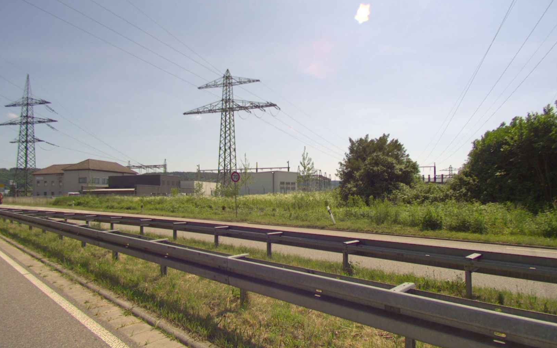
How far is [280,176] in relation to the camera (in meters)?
38.9

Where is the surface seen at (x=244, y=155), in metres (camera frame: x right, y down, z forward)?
(-3.47, -1.76, 34.28)

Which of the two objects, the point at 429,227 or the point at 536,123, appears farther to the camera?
the point at 536,123

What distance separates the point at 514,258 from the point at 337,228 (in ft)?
29.8

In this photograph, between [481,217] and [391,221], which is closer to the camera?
[481,217]

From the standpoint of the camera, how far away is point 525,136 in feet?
63.7

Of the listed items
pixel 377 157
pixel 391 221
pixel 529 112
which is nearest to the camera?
pixel 391 221

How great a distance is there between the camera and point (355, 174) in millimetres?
27078

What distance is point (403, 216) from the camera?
1682cm

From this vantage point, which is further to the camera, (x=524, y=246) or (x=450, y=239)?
(x=450, y=239)

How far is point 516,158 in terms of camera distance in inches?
803

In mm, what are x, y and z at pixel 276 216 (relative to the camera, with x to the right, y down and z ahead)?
(-138, 2777, 23013)

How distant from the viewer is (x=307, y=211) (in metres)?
22.2

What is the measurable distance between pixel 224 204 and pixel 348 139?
41.7ft

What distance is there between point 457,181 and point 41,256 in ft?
74.9

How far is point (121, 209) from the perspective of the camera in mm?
38850

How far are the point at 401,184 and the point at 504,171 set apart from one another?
243 inches

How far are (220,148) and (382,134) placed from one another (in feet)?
115

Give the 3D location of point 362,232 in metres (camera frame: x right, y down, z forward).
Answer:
(4.00, 2.71, 16.35)

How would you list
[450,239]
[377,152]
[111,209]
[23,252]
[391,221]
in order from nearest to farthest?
[23,252] < [450,239] < [391,221] < [377,152] < [111,209]

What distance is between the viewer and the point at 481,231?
1423 cm

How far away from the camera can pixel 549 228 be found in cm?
1282

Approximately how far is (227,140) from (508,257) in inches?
2219
